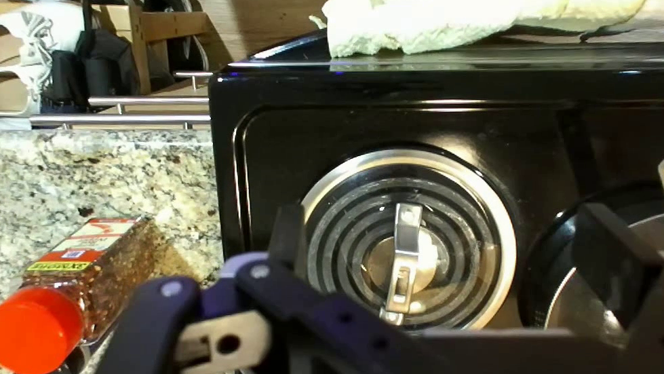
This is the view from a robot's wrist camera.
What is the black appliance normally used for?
Cooking food

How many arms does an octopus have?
Eight

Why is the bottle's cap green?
It isn't green; it's red.

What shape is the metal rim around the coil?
The metal rim is a round ring.

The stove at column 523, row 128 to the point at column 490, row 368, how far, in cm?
~31.6 centimetres

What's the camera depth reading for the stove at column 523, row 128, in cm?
The stove at column 523, row 128 sits about 37.1 centimetres away.

